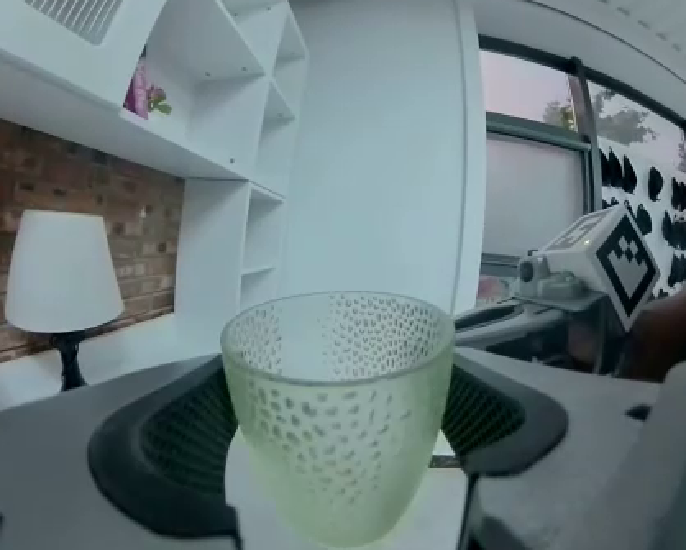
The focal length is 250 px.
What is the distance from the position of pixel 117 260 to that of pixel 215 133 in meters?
0.446

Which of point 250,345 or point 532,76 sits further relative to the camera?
point 532,76

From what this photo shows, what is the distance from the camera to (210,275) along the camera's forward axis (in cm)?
64.7

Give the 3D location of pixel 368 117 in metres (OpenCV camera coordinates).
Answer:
(0.120, -0.691, 0.955)

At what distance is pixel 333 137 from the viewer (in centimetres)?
97.4

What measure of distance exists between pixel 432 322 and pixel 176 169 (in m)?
0.706

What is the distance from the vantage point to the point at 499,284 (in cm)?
125.8

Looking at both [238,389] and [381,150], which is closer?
[238,389]

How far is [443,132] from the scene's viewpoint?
0.948 meters

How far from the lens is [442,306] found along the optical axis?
1.046 m

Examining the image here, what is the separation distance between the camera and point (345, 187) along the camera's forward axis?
1.001 metres

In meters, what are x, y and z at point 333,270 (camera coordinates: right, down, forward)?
(-0.038, -0.020, 1.047)

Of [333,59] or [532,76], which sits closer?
[333,59]

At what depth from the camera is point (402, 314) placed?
0.096m

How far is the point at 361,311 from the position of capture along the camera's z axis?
10.3cm

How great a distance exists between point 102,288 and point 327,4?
1633 mm

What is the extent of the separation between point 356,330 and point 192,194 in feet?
2.372
